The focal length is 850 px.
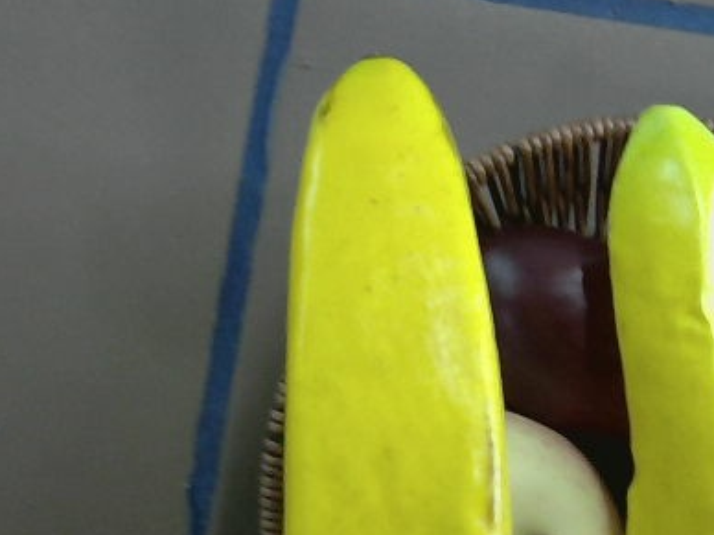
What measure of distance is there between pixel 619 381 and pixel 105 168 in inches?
7.38

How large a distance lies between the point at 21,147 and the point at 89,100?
3.0 centimetres

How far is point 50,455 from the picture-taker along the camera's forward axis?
0.982ft

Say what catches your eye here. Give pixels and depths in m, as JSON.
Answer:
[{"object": "dark red fruit", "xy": [556, 317], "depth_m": 0.239}]

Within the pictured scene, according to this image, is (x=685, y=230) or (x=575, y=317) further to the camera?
(x=575, y=317)

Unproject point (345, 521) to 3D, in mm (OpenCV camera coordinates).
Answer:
(-2, 39, 129)

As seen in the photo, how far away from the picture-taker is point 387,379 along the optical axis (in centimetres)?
13.2

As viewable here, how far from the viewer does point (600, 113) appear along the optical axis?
0.990ft

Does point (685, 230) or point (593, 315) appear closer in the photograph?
point (685, 230)

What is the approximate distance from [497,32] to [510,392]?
0.430 ft

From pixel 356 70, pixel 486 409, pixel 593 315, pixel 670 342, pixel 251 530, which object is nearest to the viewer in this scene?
pixel 486 409

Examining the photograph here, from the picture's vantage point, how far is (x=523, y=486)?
221mm

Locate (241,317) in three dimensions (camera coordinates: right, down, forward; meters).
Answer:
(-0.041, 0.018, 0.300)

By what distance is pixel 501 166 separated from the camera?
0.26 m

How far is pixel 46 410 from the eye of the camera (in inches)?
11.80

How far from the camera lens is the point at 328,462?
0.437 feet

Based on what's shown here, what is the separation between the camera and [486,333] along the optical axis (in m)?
0.14

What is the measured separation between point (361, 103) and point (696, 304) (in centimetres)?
9.4
